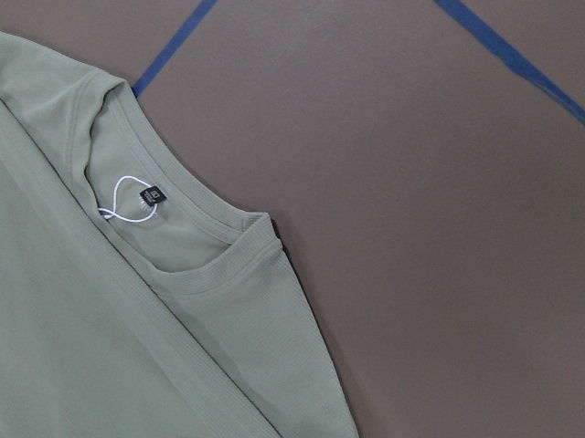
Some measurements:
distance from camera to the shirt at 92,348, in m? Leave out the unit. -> 0.344
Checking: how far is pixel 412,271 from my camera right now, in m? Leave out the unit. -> 0.262
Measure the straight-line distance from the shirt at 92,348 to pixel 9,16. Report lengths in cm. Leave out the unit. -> 30.5
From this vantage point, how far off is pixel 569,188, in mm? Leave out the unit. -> 235
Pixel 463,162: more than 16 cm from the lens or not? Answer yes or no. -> Yes
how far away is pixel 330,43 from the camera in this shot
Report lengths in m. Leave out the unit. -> 0.283
